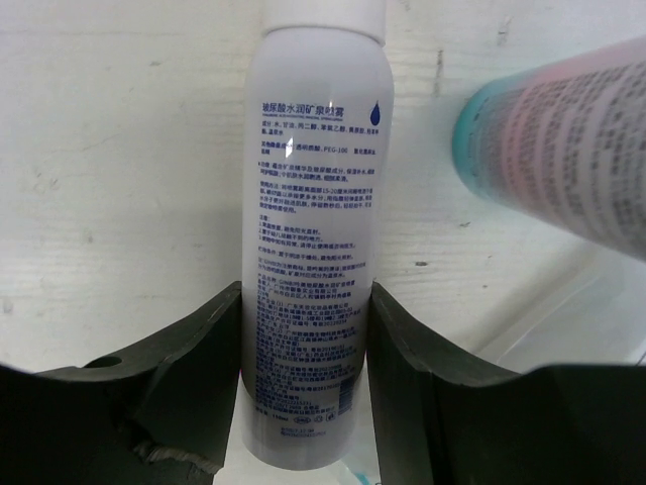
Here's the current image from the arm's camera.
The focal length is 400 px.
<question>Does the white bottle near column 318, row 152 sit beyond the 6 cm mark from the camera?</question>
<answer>yes</answer>
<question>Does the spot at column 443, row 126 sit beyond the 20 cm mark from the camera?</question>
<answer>no</answer>
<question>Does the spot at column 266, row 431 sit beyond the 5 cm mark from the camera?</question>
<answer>yes</answer>
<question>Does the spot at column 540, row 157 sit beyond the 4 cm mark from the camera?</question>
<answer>yes</answer>
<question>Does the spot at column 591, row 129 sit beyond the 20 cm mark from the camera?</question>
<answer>no</answer>
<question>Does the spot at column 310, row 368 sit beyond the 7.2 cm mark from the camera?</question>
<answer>yes</answer>
